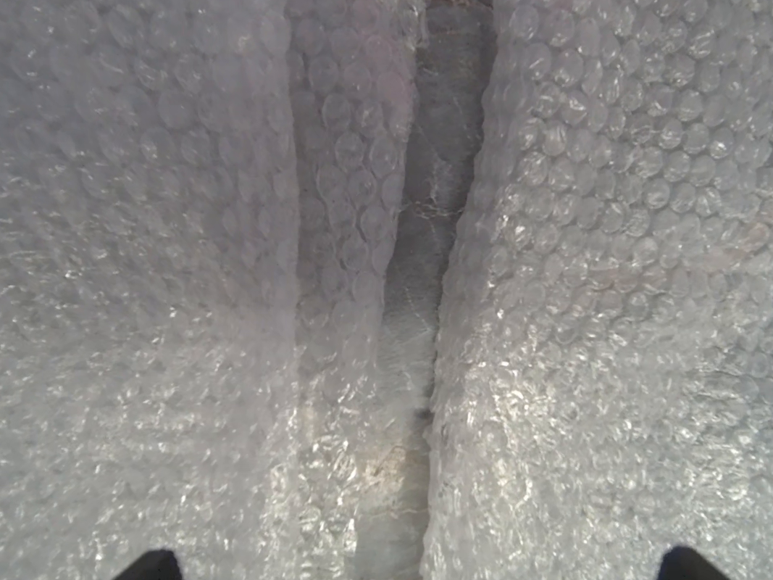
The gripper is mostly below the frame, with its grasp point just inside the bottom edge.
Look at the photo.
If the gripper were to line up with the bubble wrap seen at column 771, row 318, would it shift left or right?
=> right
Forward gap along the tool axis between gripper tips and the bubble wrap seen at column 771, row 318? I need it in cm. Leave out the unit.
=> 10.6
